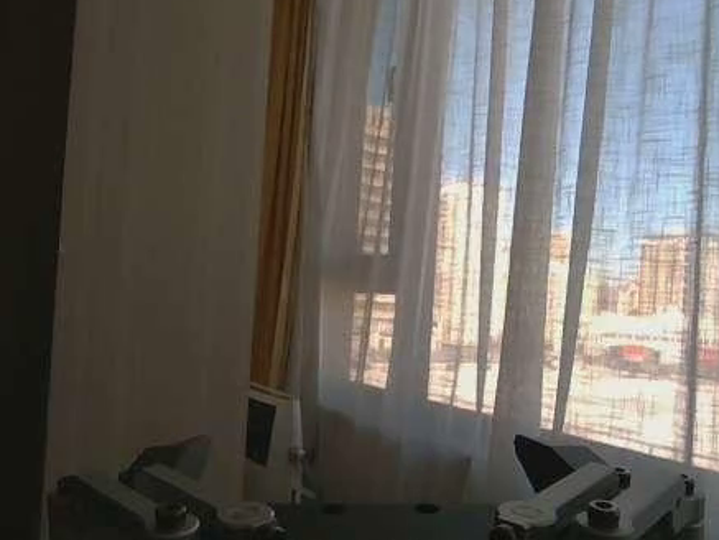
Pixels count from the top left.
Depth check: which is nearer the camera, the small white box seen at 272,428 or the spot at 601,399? the spot at 601,399
